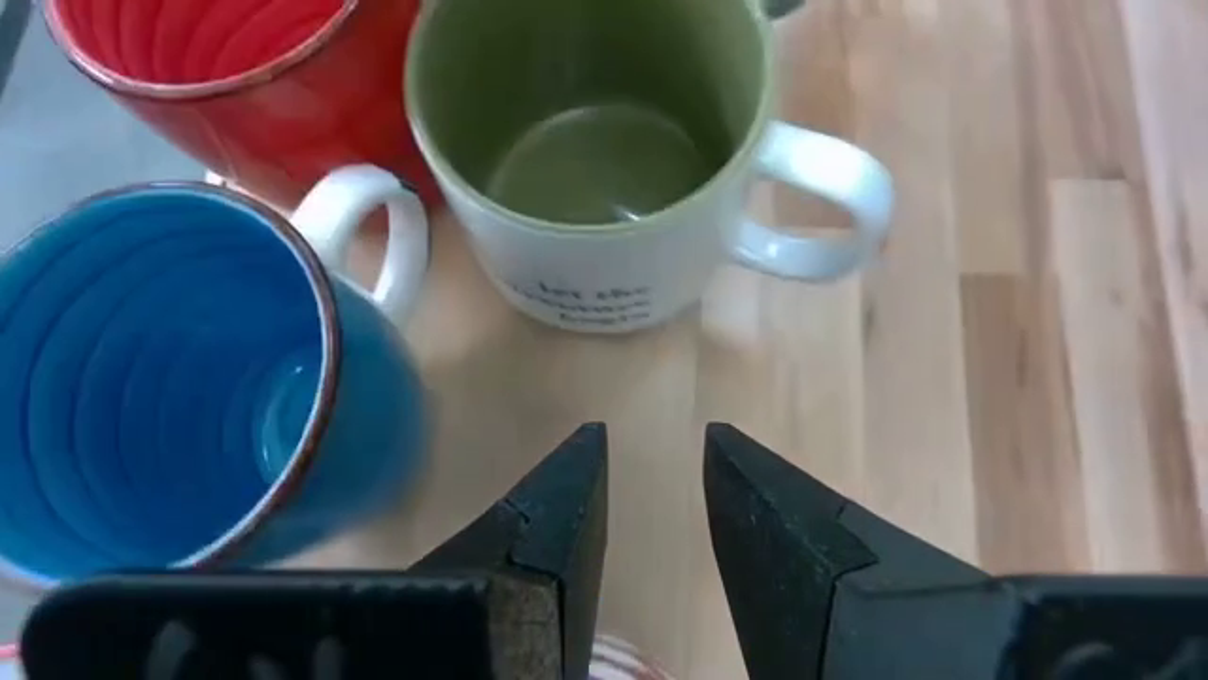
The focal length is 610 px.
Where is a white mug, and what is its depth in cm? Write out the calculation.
Pixel: (601, 276)
Opposite edges: (433, 166), (882, 166)
Size in the image = 882 - 433 = 449 px
Physical size ~ 11.6 cm
Depth = focal length * physical size / size in the image = 610 * 11.6 / 449 = 15.8 cm
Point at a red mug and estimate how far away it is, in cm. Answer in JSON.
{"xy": [261, 78], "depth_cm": 14.3}
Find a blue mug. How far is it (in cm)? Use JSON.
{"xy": [212, 390], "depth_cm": 18.7}
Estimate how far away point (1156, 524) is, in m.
0.24
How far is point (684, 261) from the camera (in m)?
0.17
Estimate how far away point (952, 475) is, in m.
0.25
